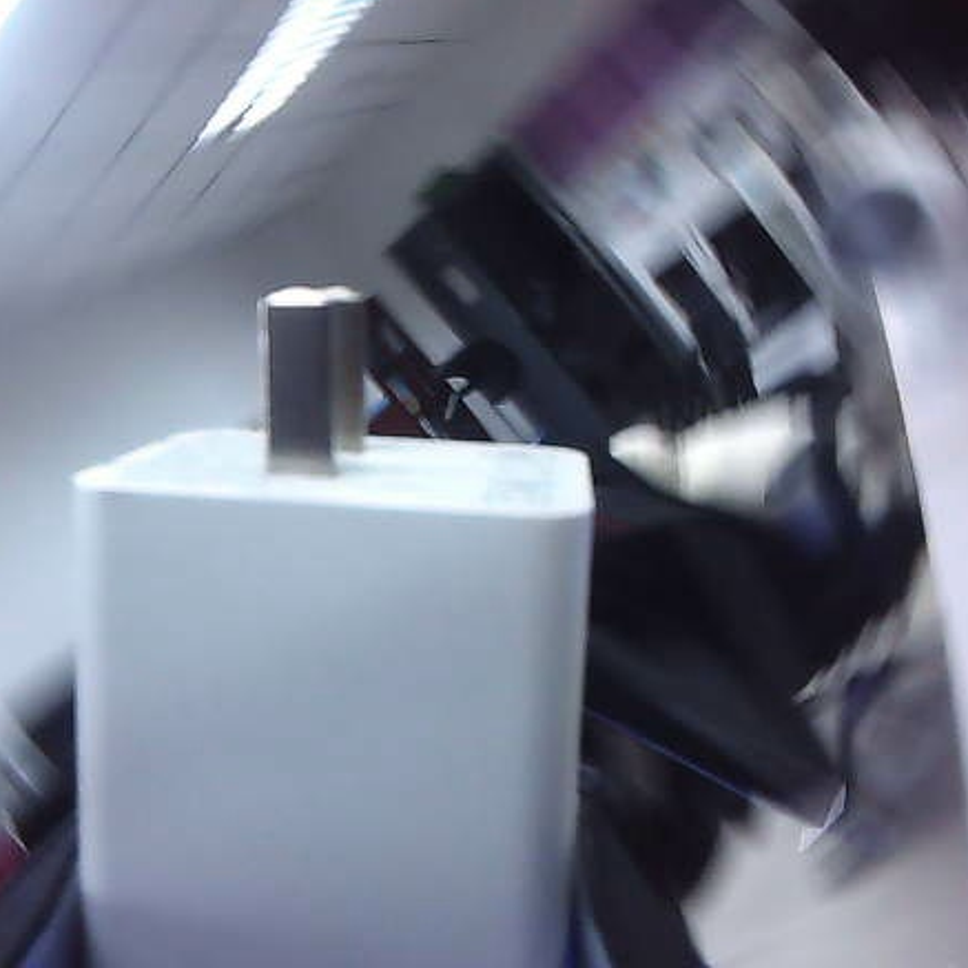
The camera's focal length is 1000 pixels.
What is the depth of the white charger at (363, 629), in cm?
8.4
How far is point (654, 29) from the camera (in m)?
4.919
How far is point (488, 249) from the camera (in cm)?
533.2
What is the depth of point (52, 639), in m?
3.468
